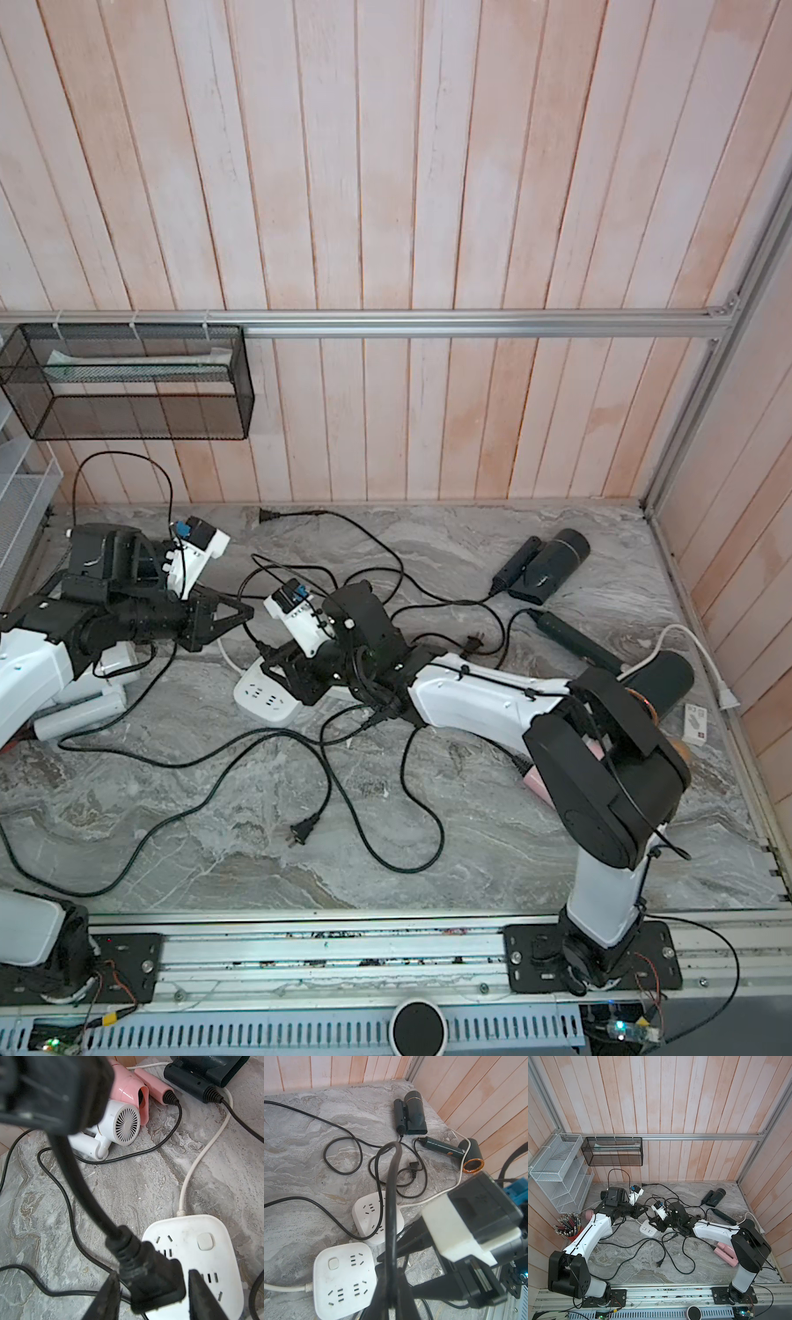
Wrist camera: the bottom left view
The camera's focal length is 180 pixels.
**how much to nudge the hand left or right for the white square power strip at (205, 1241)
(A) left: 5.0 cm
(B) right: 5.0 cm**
(B)

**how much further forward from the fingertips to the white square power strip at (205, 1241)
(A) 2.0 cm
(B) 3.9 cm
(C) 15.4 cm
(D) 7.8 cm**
(D)

